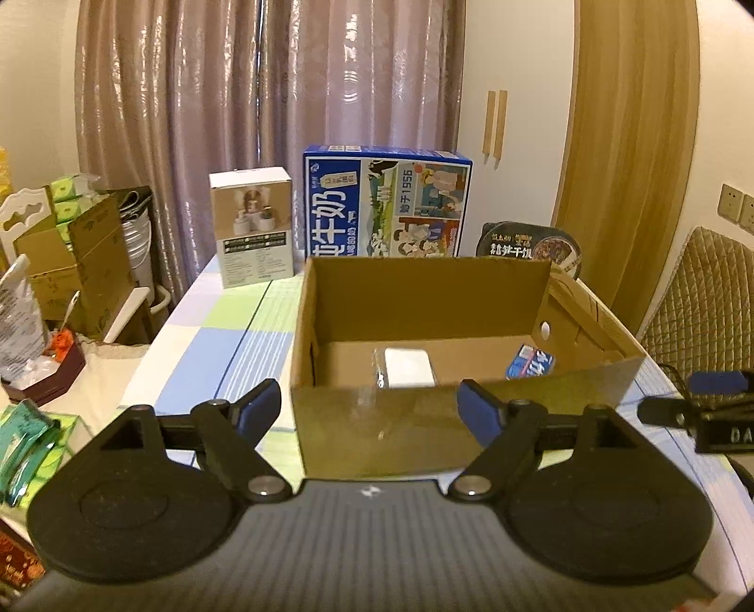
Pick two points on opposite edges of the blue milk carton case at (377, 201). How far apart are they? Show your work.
Real span ≈ 27.2 cm
Edge pixels: (306, 200), (466, 203)
Apparent span = √((466 − 306)² + (203 − 200)²) = 160 px
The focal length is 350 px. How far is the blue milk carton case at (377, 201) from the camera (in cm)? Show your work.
Distance from the camera = focal length × real span ÷ apparent span = 350 × 27.2 ÷ 160 = 59.5 cm
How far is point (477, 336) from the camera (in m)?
0.498
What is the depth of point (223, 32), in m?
1.029
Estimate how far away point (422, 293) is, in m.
0.446
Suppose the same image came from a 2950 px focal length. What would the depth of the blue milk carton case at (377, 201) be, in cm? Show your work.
Distance from the camera = focal length × real span ÷ apparent span = 2950 × 27.2 ÷ 160 = 501.5 cm
